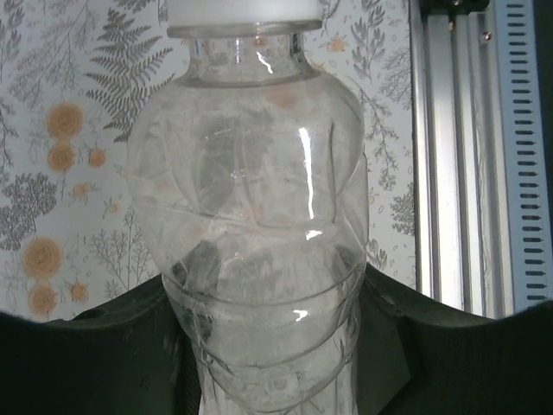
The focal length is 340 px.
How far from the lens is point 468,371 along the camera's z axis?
48mm

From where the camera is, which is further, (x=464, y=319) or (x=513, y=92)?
(x=513, y=92)

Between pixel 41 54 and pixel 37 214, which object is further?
pixel 41 54

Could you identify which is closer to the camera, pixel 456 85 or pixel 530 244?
pixel 530 244

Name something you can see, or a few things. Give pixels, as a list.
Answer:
- clear bottle (246,216)

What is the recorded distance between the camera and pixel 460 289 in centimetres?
32.8

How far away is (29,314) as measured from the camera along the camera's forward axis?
0.336m

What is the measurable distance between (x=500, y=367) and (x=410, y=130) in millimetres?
345

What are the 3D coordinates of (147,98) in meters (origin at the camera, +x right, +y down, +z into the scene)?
(-0.136, -0.119, 0.363)

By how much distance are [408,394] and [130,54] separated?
1.347 ft

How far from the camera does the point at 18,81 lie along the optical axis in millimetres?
370

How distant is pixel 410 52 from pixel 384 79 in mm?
44

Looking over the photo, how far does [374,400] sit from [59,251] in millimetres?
357

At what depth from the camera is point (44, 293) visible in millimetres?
339

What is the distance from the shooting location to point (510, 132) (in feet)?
1.137

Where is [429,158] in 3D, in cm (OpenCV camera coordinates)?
(16.0, -5.1, 34.6)

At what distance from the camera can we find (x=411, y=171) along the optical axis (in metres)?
0.345

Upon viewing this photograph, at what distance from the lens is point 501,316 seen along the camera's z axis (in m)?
0.324
